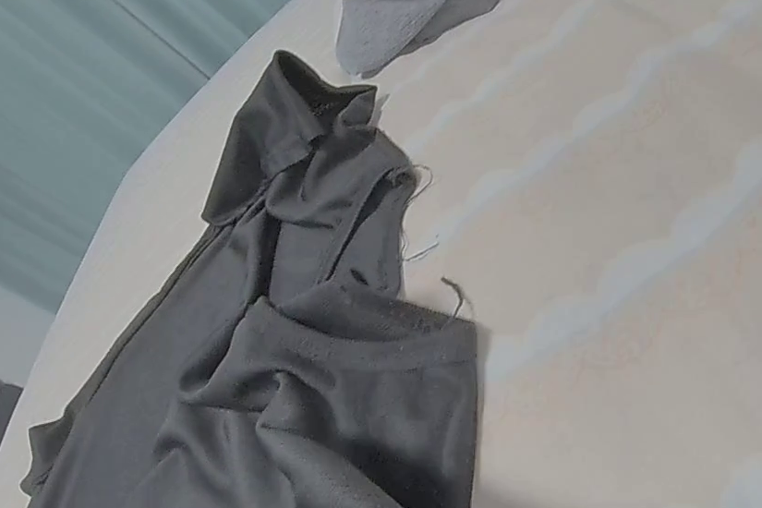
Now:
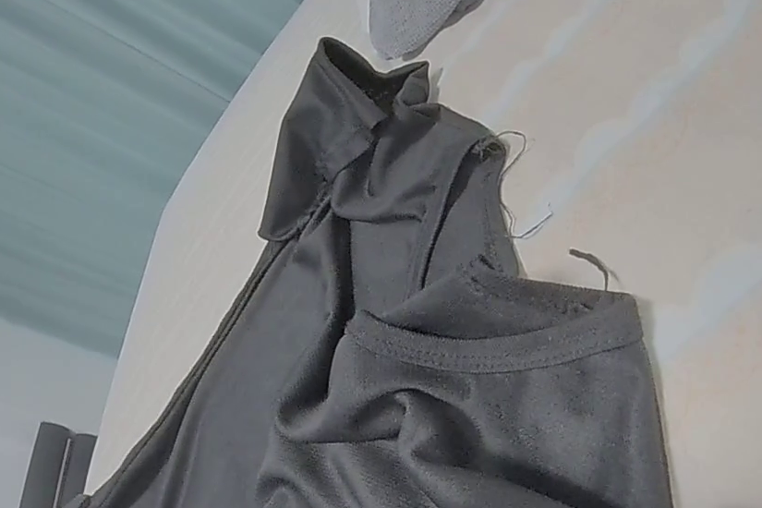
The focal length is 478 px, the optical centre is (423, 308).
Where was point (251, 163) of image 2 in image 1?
[214, 145]
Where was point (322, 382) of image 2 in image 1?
[221, 356]
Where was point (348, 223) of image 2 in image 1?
[278, 221]
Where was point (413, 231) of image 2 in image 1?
[327, 238]
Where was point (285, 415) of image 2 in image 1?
[186, 381]
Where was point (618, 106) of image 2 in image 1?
[513, 157]
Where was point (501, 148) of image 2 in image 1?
[412, 178]
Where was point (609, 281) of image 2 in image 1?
[462, 308]
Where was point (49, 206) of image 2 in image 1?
[15, 150]
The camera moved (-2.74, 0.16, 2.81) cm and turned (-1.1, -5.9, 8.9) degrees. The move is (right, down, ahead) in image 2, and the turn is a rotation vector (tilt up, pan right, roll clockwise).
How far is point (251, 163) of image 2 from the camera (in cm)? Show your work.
In image 1: (214, 145)
Lens distortion: too large to triangulate
Depth by eye ~ 61.7 cm
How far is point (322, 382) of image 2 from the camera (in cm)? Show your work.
In image 1: (221, 356)
Lens distortion: too large to triangulate
Depth by eye ~ 23.9 cm
